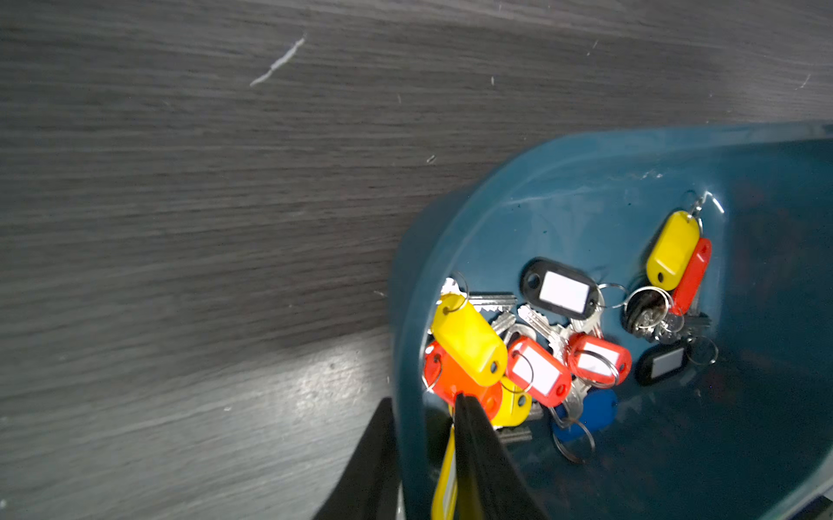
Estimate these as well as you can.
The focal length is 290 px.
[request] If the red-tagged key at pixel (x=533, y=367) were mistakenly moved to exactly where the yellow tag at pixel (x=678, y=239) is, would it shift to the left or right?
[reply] Right
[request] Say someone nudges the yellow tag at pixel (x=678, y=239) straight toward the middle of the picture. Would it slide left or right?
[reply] Left
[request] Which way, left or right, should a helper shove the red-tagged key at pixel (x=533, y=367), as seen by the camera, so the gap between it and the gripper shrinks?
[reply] Left
